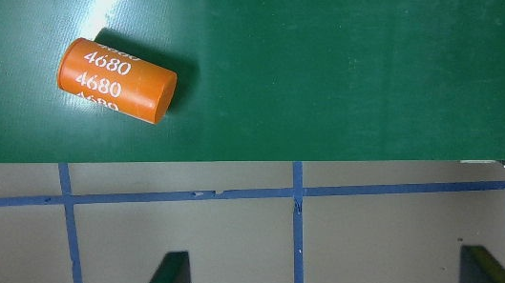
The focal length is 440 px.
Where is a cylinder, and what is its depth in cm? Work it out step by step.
Position in the image: (110, 77)
Opposite edges: (62, 60), (170, 100)
Span in the image = √((170 − 62)² + (100 − 60)²) = 115 px
True span ≈ 9.0 cm
Depth = focal length × true span / span in the image = 440 × 9.0 / 115 = 34.4 cm
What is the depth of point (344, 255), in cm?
48.6
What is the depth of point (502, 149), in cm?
38.8
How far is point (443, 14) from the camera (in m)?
0.369
